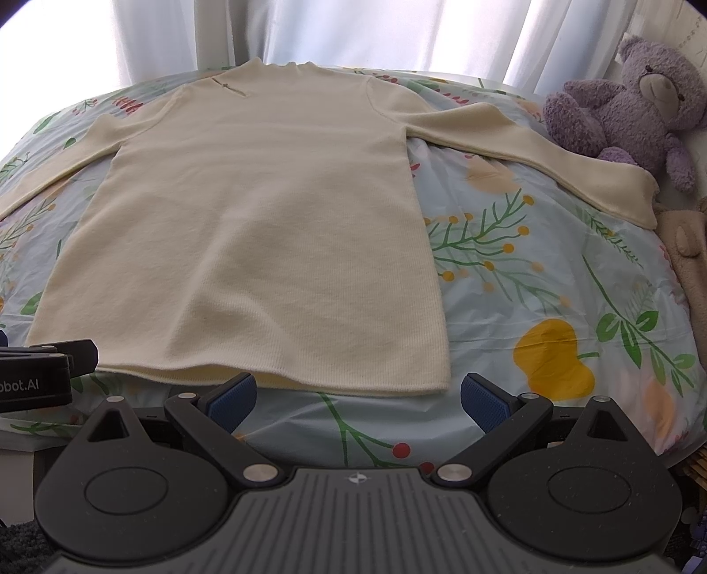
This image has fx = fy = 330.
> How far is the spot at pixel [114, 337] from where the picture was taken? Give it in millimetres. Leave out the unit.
208
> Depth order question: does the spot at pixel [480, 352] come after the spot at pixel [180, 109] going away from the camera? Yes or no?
No.
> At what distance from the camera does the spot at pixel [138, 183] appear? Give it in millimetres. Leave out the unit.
300
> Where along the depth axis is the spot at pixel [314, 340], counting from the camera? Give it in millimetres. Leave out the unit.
232
